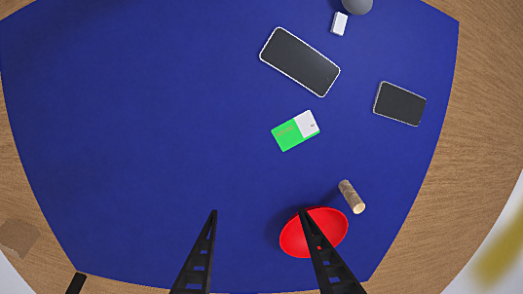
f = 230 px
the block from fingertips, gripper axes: Right: 0.162 m; up: 0.171 m; forward: 0.277 m.
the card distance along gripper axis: 0.295 m.
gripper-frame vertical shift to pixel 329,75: Up: 0.073 m.
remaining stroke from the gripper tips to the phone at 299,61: 0.283 m.
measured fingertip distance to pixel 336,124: 0.347 m.
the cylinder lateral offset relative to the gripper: Right: 0.219 m.
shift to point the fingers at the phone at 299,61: Right: 0.091 m; up: 0.094 m.
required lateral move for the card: Right.
